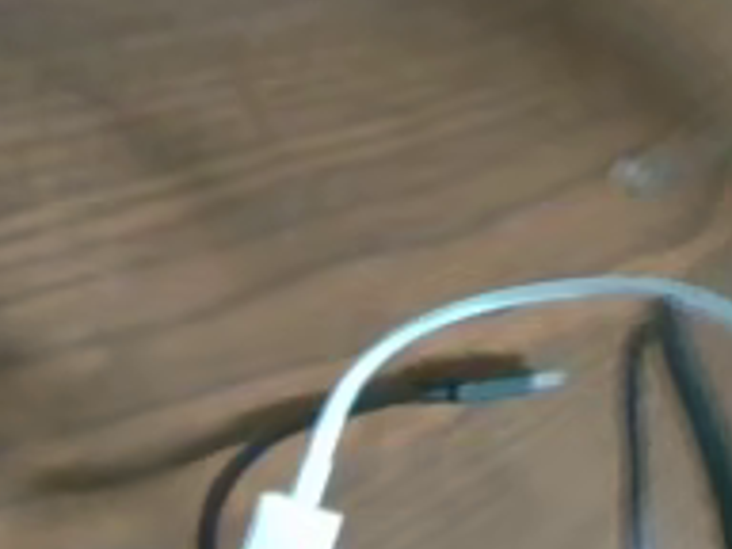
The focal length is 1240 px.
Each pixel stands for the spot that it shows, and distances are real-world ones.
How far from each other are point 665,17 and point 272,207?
0.710ft

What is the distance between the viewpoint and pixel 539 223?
403 mm

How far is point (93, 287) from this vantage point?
0.312 meters

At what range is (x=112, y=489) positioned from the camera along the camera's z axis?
296mm

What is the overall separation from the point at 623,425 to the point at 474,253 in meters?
0.074

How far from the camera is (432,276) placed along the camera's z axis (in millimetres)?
370

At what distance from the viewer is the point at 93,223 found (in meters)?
0.318

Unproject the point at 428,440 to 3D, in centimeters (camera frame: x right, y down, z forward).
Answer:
(1.9, 4.6, 34.8)

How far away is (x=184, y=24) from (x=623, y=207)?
0.164 metres

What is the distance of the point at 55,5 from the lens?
334 mm

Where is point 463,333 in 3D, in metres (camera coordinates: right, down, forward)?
(0.030, 0.017, 0.369)

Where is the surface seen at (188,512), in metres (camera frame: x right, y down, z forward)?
(-0.040, 0.056, 0.304)

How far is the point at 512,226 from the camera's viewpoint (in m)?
0.396

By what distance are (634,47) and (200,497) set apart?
0.255m

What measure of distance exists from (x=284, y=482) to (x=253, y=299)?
1.92 inches

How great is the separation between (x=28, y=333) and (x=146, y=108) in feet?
0.232

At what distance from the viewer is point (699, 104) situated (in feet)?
1.563

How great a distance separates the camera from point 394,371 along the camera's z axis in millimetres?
351
